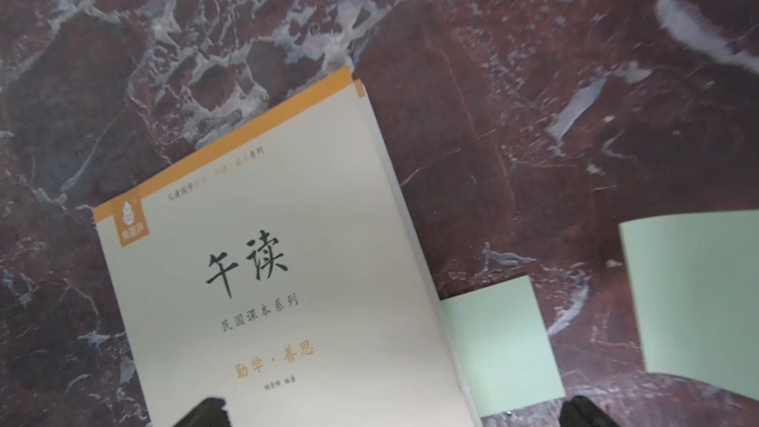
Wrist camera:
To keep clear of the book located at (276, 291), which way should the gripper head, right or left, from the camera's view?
Right.
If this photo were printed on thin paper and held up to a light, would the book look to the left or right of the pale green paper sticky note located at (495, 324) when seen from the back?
Right.
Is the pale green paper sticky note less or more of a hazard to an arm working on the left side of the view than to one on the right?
Less.
